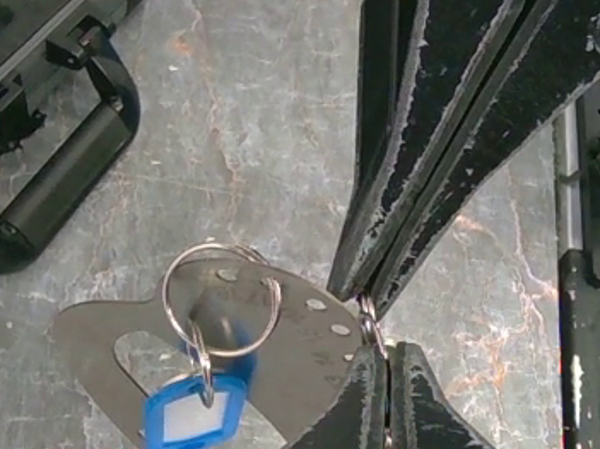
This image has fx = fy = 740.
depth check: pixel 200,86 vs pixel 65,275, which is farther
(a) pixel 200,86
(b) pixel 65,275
a
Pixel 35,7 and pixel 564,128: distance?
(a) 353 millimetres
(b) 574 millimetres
a
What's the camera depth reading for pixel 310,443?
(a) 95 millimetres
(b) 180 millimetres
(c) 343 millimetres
a
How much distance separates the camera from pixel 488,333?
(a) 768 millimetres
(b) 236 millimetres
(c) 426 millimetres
c
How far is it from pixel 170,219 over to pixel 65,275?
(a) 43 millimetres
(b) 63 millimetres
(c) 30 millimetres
b
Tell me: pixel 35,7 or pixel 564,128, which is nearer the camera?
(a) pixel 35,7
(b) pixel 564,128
a
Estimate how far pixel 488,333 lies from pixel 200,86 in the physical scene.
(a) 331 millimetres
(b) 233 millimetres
b
